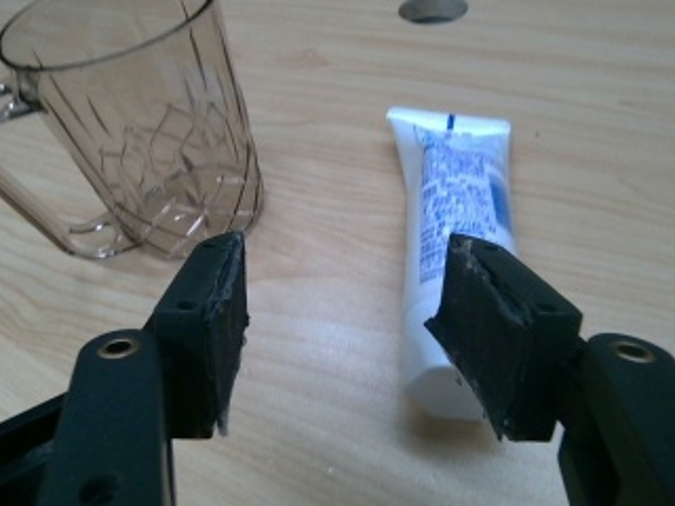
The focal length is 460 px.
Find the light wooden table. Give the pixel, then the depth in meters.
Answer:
(621, 127), 0.240 meters

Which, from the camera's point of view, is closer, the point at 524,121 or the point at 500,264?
the point at 500,264

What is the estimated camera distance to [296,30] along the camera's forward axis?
34.1 cm

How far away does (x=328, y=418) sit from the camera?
0.160m

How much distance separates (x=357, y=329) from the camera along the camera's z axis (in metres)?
0.180

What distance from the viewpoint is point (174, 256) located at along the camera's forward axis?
0.205 meters

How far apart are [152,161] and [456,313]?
4.75 inches

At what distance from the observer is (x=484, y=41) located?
1.001ft

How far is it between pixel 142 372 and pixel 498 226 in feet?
0.436

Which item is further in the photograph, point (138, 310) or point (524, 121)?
point (524, 121)

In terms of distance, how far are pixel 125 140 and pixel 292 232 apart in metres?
0.086

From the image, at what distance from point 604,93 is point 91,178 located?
0.262 m

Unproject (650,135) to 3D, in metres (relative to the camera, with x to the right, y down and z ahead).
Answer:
(0.153, -0.058, 0.235)

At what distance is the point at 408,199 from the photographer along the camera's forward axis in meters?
0.205

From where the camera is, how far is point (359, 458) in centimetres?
15.1

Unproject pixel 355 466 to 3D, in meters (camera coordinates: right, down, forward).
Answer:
(0.006, 0.070, 0.149)

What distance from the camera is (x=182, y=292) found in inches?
3.04

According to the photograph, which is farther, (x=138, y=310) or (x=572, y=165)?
(x=572, y=165)
